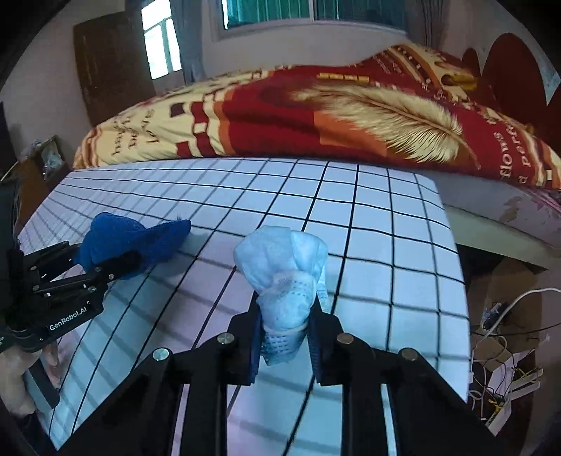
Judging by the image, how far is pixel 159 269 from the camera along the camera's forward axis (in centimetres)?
19.5

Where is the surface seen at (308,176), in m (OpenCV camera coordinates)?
(0.034, -0.086, 0.277)

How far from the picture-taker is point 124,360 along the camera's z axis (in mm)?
129

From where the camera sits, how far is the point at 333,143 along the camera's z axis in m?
0.294

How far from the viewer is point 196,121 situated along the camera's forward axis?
0.348m

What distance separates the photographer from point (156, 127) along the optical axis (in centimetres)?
37.3

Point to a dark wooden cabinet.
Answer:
(105, 63)

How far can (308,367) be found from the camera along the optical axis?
4.99 inches

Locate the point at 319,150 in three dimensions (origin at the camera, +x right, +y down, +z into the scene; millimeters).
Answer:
(55, -139, 305)

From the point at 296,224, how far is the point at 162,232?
13.1cm

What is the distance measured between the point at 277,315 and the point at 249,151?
317 mm

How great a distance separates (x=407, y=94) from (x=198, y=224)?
406mm

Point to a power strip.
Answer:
[505, 386]

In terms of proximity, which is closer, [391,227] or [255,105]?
[391,227]

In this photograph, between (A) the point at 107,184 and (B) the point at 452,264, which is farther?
(A) the point at 107,184

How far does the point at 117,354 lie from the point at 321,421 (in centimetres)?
17.8

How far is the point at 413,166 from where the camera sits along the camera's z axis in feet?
0.897

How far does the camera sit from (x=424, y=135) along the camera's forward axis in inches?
9.84

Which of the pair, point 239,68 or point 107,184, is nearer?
point 107,184

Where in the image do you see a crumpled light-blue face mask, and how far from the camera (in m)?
(284, 267), 0.101 m
